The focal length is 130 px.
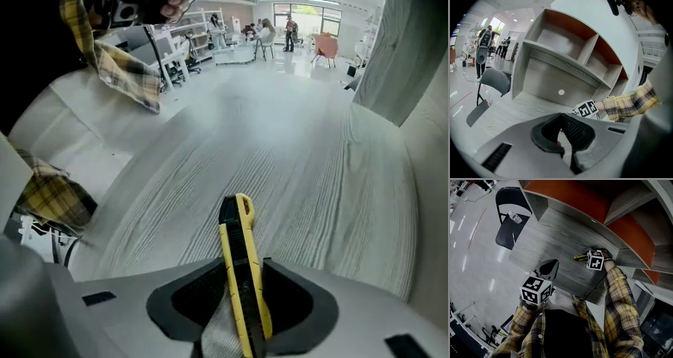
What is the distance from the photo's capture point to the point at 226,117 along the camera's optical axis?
0.22 metres

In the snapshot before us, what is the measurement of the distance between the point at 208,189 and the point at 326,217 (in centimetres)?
13.2

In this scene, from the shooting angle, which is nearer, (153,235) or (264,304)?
(264,304)

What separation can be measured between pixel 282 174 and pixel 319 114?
0.15m

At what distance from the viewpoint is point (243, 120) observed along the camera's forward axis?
204mm

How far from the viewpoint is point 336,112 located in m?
0.18

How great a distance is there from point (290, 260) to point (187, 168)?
0.523 feet

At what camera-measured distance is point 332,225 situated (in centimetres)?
9.6

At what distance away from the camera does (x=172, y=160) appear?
19.0 cm

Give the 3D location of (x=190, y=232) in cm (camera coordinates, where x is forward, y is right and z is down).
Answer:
(12.8, -3.7, 5.4)

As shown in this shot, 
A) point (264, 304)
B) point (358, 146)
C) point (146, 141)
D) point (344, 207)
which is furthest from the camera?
point (146, 141)

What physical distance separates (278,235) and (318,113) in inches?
8.66

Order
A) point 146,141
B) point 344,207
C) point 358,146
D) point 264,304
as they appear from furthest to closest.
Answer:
point 146,141, point 358,146, point 344,207, point 264,304

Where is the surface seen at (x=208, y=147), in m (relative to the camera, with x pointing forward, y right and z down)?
(0.186, -0.022, -0.046)

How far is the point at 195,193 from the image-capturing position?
15.1cm

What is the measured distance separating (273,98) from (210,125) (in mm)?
139

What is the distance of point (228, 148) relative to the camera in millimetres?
176

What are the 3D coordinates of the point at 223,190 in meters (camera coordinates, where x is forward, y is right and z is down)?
(0.144, -0.001, 0.013)

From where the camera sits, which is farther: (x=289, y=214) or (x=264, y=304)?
(x=289, y=214)

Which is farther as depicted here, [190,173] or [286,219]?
[190,173]

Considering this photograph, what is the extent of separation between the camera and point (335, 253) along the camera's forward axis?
0.268ft

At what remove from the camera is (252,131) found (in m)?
0.19

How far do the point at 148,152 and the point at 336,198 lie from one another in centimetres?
28.5
